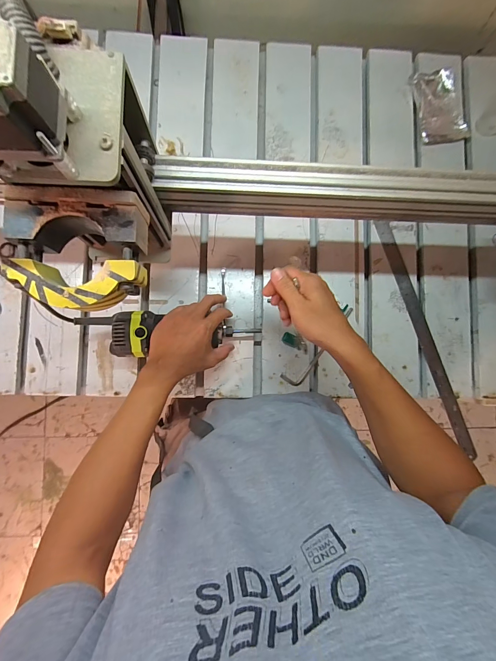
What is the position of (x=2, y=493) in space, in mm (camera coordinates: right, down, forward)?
(-1008, 669, 1248)

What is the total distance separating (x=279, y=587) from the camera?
0.641ft

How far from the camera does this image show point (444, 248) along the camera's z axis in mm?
588

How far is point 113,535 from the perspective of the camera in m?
0.332

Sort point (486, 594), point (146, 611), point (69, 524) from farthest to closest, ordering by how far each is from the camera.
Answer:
point (69, 524)
point (146, 611)
point (486, 594)

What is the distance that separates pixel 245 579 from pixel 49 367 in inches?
19.55

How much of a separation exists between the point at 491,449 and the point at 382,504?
1555mm

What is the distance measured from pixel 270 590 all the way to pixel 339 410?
0.353 meters

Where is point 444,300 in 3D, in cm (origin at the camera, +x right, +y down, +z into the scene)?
(37.5, -5.8, 58.3)

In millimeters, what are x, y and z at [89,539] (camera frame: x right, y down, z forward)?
(-160, 211, 307)

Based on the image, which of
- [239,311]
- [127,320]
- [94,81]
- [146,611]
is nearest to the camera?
[146,611]

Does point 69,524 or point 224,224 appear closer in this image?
point 69,524

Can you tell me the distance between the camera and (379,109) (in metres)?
0.627

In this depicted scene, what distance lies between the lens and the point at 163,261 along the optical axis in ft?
1.463

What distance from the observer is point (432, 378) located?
57.1 cm

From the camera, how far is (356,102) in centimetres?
59.5

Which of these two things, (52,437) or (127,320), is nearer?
(127,320)

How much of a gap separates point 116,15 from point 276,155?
1.766 ft

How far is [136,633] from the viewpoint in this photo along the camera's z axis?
182mm

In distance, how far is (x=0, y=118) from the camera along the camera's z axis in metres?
0.177

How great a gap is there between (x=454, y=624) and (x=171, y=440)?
0.531 m

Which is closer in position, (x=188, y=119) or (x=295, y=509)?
(x=295, y=509)

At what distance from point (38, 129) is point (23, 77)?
26 millimetres
